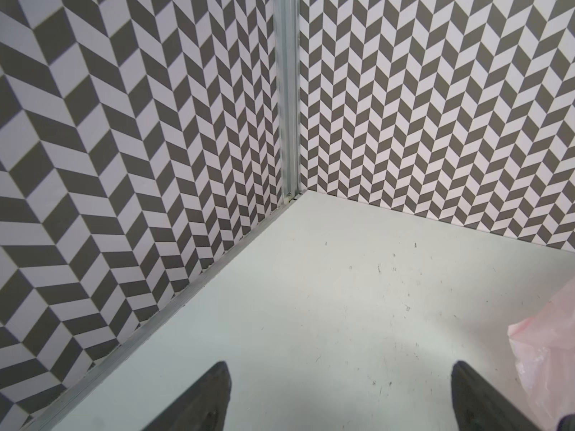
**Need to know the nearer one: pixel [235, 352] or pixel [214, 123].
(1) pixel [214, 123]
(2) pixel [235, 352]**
(2) pixel [235, 352]

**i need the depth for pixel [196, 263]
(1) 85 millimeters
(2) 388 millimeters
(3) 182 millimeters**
(2) 388 millimeters

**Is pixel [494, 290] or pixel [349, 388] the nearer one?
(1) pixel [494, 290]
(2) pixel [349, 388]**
(2) pixel [349, 388]

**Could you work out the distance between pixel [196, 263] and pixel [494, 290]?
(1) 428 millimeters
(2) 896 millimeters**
(1) 428 millimeters

